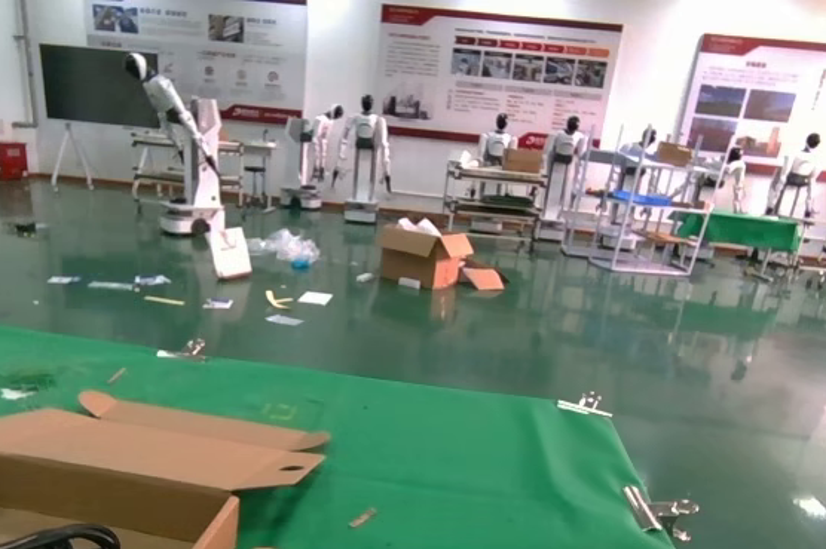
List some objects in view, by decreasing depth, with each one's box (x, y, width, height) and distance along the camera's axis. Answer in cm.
white humanoid robot: [281, 104, 64, 107]; 686.7 cm
black display board: [40, 45, 119, 83]; 675.7 cm
white wall poster: [86, 0, 222, 125]; 670.1 cm
metal frame cart: [443, 160, 104, 89]; 662.0 cm
white wall poster: [377, 4, 245, 143]; 659.4 cm
white humanoid robot: [339, 95, 52, 129]; 657.3 cm
white humanoid robot: [541, 116, 46, 120]; 640.4 cm
metal frame cart: [588, 150, 137, 127]; 622.7 cm
white humanoid robot: [767, 134, 55, 84]; 592.2 cm
white humanoid robot: [125, 53, 126, 226]; 525.1 cm
clear plastic bag: [248, 229, 71, 35]; 511.9 cm
open cardboard box: [379, 226, 95, 63]; 427.8 cm

